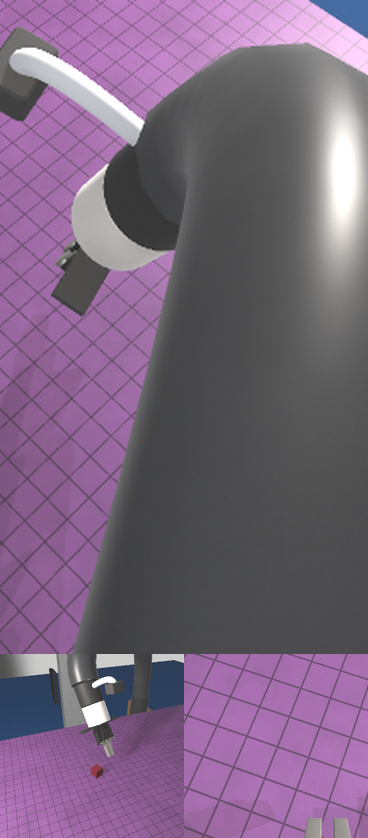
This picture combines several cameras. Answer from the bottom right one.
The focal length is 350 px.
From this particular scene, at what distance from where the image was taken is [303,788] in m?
0.222

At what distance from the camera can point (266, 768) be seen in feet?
0.748

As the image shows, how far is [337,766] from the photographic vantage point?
22.1 centimetres

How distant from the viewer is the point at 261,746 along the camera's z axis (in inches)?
9.11

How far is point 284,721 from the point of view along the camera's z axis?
9.15 inches

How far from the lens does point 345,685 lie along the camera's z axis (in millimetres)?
232

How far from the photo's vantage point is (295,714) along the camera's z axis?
233 millimetres
